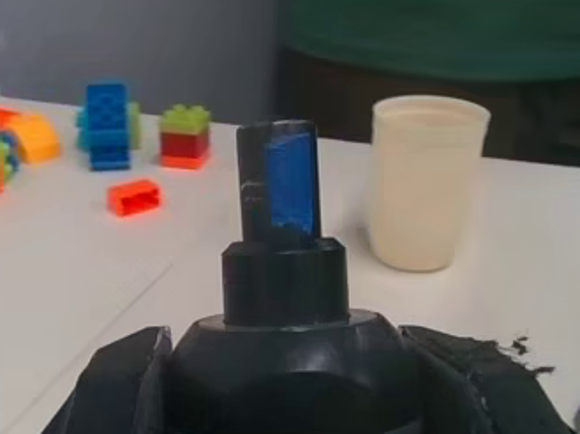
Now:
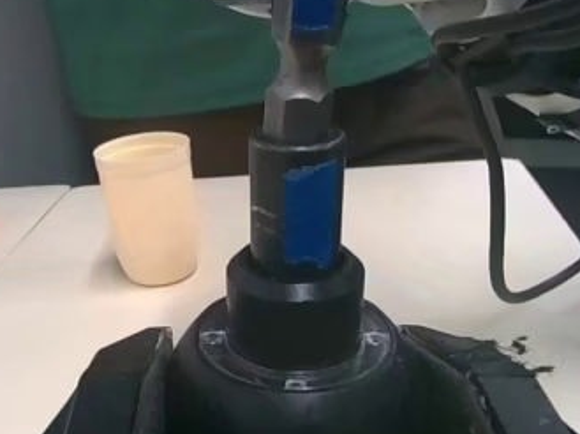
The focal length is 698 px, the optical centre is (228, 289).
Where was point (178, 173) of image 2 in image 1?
[467, 150]
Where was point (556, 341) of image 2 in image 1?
out of view
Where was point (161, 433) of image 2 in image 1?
on the gripper
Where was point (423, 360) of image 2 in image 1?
on the gripper
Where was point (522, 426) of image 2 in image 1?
on the gripper
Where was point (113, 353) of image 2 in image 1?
on the gripper
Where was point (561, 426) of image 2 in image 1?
on the gripper
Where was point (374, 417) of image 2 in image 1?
on the gripper
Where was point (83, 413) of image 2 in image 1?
on the gripper
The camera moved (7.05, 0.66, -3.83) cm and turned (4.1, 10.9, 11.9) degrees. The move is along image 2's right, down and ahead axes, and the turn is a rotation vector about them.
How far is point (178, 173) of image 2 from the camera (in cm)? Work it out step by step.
Match in image 1: (467, 150)
Lens distortion: small
Without the rotation = (467, 150) rotated by (-4.1, -10.9, -11.9) degrees = (298, 175)
Parallax in x = 298 - 178 = 120 px
Pixels from centre = 298 - 228 = 70 px
Depth = (focal length * move right - pixels from centre * move ahead) / parallax = (698 * 7.05 - 70 * (-3.83)) / 120 = (4920.9 - (-268.1)) / 120 = 5189 / 120 = 43.2 cm
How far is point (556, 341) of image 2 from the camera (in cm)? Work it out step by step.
Match in image 1: out of view, so can't triangulate
Depth by eye ~ 35.1 cm
